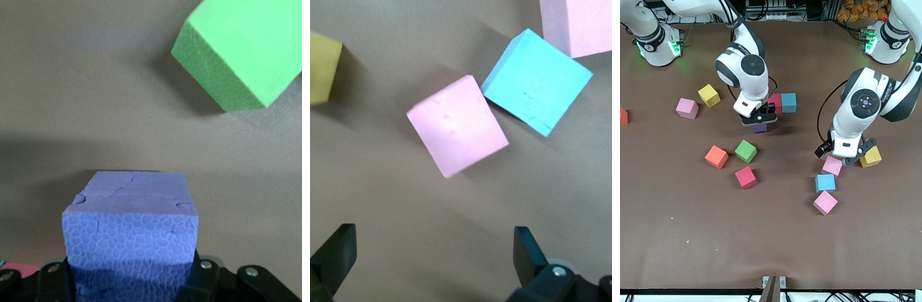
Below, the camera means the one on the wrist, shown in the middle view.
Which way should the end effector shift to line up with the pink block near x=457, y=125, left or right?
Right, as far as I can tell.
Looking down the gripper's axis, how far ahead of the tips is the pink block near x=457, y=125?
Still 55 millimeters.
